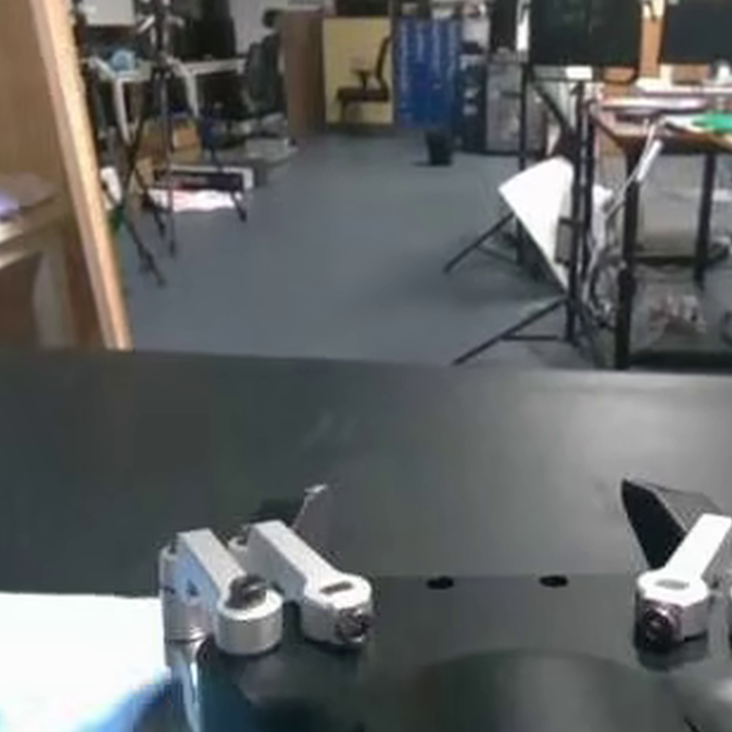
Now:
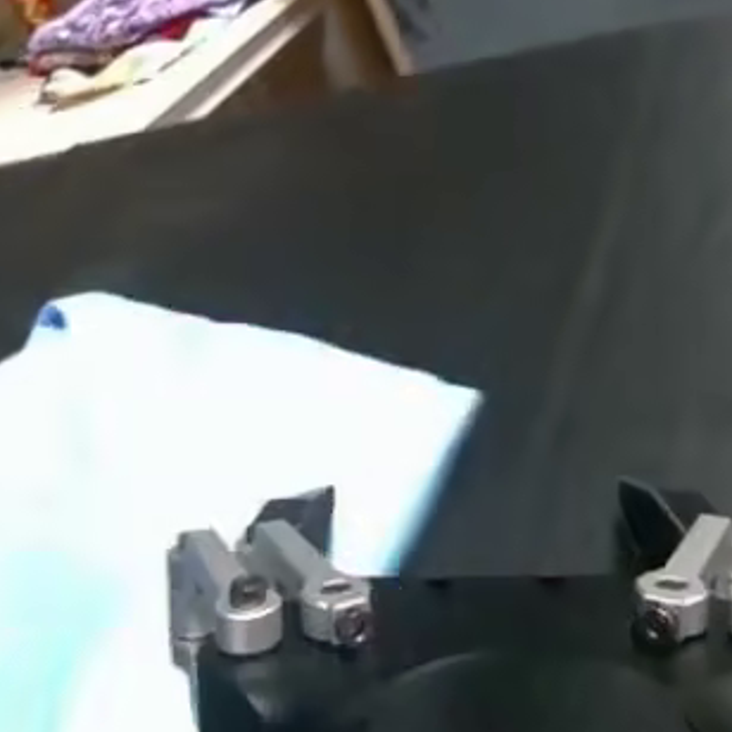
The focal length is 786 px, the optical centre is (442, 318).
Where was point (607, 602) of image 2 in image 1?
on the gripper
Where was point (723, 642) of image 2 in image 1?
on the gripper
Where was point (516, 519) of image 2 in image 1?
out of view
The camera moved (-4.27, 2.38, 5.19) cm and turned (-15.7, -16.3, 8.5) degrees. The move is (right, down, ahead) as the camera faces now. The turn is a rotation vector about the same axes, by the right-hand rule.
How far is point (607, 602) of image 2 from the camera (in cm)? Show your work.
Match in image 1: it moves with the camera, so can't triangulate
Depth ≈ 16.1 cm
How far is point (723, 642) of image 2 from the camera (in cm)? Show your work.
Match in image 1: it moves with the camera, so can't triangulate
Depth ≈ 14.9 cm
